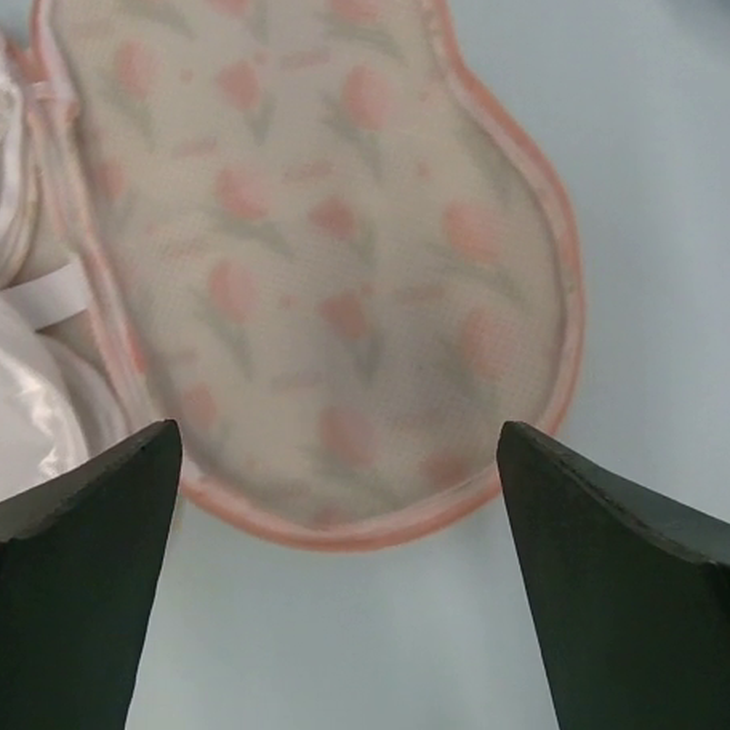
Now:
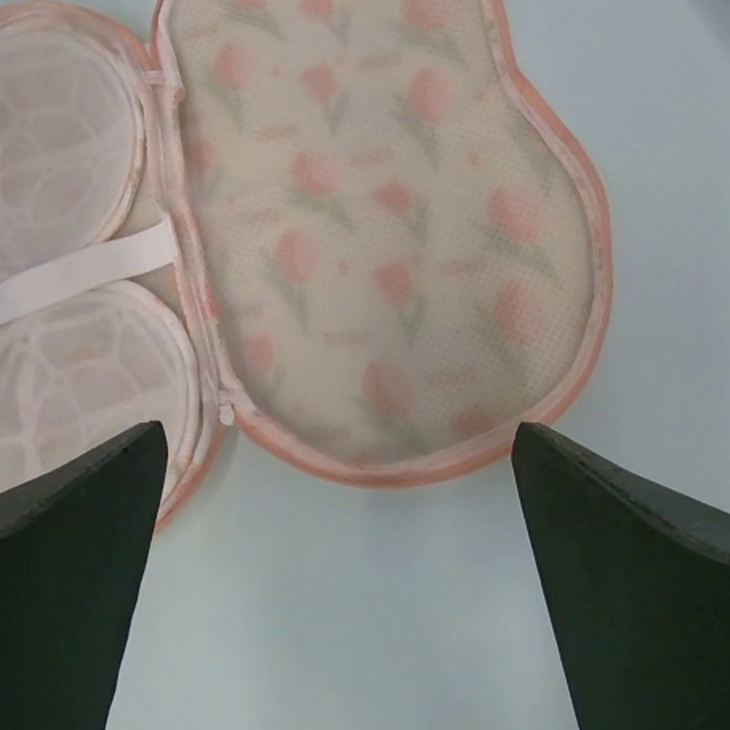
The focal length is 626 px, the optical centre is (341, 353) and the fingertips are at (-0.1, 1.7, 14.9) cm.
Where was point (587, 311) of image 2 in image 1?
[559, 338]
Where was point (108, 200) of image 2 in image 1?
[1, 241]
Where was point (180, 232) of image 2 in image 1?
[92, 273]
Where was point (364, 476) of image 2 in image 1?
[329, 538]
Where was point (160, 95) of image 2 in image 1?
[51, 111]
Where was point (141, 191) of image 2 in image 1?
[40, 228]
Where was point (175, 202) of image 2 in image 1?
[82, 238]
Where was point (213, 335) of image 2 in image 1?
[143, 391]
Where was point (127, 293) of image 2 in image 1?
[39, 349]
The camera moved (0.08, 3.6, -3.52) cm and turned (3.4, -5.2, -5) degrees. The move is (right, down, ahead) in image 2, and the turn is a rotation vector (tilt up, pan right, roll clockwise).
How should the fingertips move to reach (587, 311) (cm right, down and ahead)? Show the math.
Same point in image 1: (559, 338)
Lens distortion: small
Corrected for the turn = (559, 338) rotated by (-3.4, 5.2, 5) degrees = (624, 398)
Parallax in y = 398 − 311 = 87 px
Pixels from centre = 398 − 353 = 45 px
Depth = (focal length × move down − pixels from centre × move ahead) ÷ parallax = (626 × 3.6 − 45 × (-3.52)) ÷ 87 = (2253.6 − (-158.4)) ÷ 87 = 2412 ÷ 87 = 27.7 cm
Right of the camera = (x − centre x) × depth ÷ focal length = (587 − 341) × 27.7 ÷ 626 = 10.9 cm
Down from the camera = (y − centre y) × depth ÷ focal length = (311 − 353) × 27.7 ÷ 626 = -1.9 cm
From the fingertips = (right, down, depth) − fingertips = (10.9, -1.9, 27.7) − (-0.1, 1.7, 14.9) = (11.0, -3.6, 12.8) cm
Between the fingers? no
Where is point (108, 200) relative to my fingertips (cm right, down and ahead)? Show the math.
Same point in image 1: (1, 241)
Lens distortion: small
Corrected for the turn = (1, 241) rotated by (-3.4, 5.2, 5) degrees = (83, 258)
Parallax in y = 258 − 200 = 58 px
Pixels from centre = 258 − 353 = -95 px
Depth = (focal length × move down − pixels from centre × move ahead) ÷ parallax = (626 × 3.6 − (-95) × (-3.52)) ÷ 58 = (2253.6 − 334.4) ÷ 58 = 1919.2 ÷ 58 = 33.1 cm
Right of the camera = (x − centre x) × depth ÷ focal length = (108 − 341) × 33.1 ÷ 626 = -12.3 cm
Down from the camera = (y − centre y) × depth ÷ focal length = (200 − 353) × 33.1 ÷ 626 = -8.1 cm
From the fingertips = (right, down, depth) − fingertips = (-12.3, -8.1, 33.1) − (-0.1, 1.7, 14.9) = (-12.2, -9.8, 18.2) cm
Between the fingers? no
